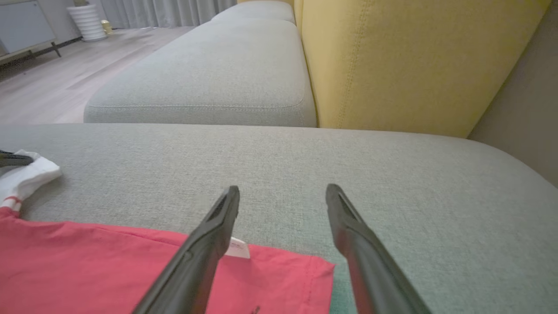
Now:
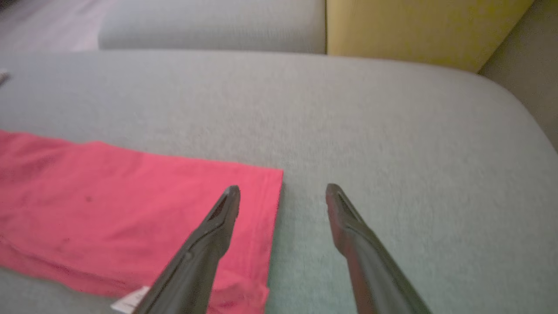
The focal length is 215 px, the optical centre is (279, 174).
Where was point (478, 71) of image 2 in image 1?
[467, 137]
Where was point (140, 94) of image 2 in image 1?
[125, 174]
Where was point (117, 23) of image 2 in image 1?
[107, 98]
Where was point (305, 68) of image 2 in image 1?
[312, 141]
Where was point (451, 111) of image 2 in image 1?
[476, 181]
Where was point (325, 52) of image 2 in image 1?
[317, 126]
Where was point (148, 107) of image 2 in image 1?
[133, 191]
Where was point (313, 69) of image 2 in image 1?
[321, 143]
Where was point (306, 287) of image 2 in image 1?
out of view
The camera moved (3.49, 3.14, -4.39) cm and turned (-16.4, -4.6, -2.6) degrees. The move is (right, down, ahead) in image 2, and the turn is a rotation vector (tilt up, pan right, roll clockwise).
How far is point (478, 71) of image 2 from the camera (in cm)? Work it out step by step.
Same point in image 1: (467, 137)
Lens distortion: too large to triangulate
Estimated depth ~ 41.5 cm
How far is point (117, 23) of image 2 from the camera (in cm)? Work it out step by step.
Same point in image 1: (107, 98)
Lens distortion: too large to triangulate
Estimated depth ~ 49.0 cm
